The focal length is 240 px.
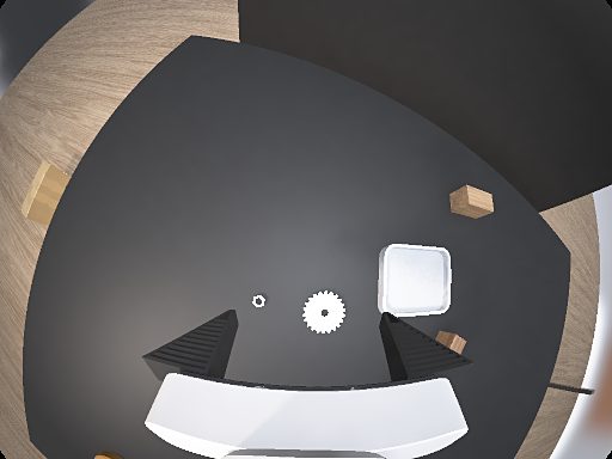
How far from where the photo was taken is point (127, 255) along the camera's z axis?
0.249 metres

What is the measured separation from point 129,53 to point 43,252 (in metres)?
1.765

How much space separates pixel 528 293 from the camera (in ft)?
1.114

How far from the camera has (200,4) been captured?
1229 mm

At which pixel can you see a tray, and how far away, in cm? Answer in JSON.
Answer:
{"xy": [414, 280], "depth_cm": 29.9}

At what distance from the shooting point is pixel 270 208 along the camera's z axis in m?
0.293

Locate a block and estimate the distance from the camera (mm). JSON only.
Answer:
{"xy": [471, 202], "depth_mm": 294}

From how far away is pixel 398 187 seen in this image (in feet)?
1.083

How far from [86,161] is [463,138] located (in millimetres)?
923

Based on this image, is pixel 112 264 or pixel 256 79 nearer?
pixel 112 264

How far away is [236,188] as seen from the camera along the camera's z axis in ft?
0.958

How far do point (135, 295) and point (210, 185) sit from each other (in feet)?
0.586

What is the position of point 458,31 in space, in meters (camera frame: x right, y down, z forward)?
(0.329, -0.427, 0.300)

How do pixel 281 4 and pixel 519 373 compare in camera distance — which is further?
pixel 281 4

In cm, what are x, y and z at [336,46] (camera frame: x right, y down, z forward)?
(8.0, -48.2, 48.3)

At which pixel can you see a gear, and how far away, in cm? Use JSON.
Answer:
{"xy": [317, 307], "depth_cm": 26.7}

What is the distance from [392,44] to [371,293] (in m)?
0.558

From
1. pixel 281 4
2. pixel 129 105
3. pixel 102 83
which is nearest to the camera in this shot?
pixel 129 105

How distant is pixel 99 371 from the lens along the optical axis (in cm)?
20.1

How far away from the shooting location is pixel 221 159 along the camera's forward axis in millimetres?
297
